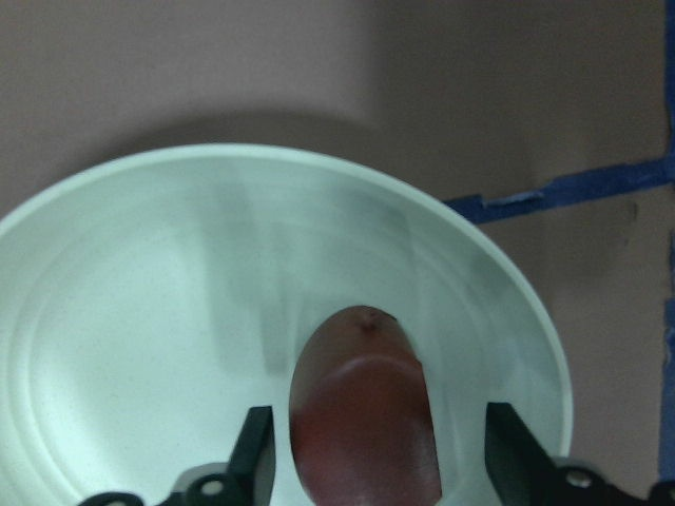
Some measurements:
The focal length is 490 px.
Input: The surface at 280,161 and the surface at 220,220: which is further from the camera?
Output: the surface at 220,220
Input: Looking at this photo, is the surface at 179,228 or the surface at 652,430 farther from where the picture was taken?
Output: the surface at 652,430
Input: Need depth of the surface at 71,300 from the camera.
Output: about 15.4 cm
